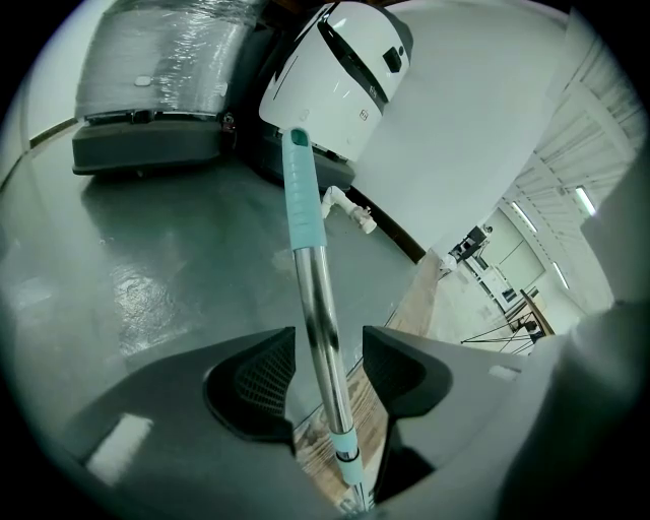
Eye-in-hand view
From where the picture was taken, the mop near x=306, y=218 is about 94 millimeters away.
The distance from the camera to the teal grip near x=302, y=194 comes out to 93 millimeters.
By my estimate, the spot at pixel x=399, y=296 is 569 millimeters from the camera.
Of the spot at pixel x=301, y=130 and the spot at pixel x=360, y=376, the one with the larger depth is the spot at pixel x=360, y=376.
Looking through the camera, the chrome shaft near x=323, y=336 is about 92 millimeters away.
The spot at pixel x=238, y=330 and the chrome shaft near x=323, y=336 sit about 240 millimeters from each other.
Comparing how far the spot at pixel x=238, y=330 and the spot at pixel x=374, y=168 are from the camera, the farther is the spot at pixel x=374, y=168.
